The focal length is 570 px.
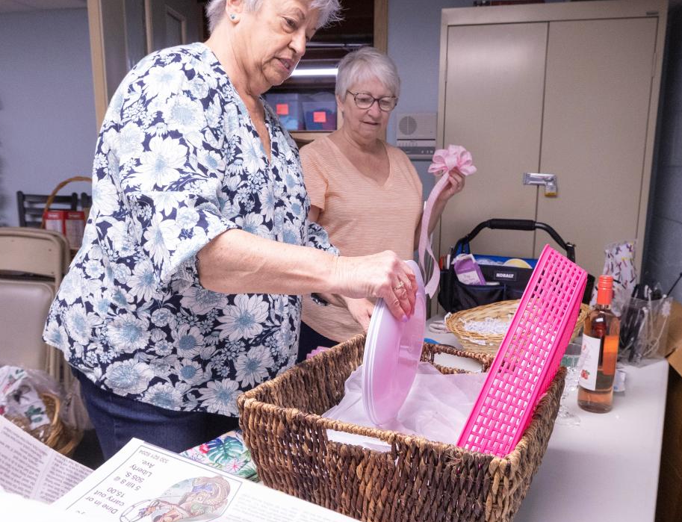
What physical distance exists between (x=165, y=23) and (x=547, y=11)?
65.5 inches

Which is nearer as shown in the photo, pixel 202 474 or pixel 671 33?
pixel 202 474

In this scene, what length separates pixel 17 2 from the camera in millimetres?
3137

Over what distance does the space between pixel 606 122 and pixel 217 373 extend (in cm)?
200

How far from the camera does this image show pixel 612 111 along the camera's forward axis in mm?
2291

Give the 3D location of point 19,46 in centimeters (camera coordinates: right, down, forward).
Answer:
(-195, -130, 339)

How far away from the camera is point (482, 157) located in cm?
244

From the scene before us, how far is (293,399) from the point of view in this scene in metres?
0.82

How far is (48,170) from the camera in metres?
3.46

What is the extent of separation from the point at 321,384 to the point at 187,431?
0.25 meters

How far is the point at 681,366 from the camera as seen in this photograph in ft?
5.35

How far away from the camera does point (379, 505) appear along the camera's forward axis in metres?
0.64

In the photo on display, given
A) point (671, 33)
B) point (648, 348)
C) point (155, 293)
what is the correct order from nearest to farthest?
point (155, 293), point (648, 348), point (671, 33)

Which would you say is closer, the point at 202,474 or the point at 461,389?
the point at 202,474

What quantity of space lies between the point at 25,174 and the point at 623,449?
3592mm

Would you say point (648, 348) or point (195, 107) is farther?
point (648, 348)

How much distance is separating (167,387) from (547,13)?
6.94ft

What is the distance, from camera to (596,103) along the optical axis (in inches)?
90.6

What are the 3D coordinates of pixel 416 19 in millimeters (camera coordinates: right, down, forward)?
(384, -1239, 2929)

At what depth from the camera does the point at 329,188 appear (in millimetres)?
1673

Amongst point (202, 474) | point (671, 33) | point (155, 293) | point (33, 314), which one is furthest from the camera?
point (671, 33)

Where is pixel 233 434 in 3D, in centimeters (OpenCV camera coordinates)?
(-18, 28, 92)

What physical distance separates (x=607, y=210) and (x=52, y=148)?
3.10m
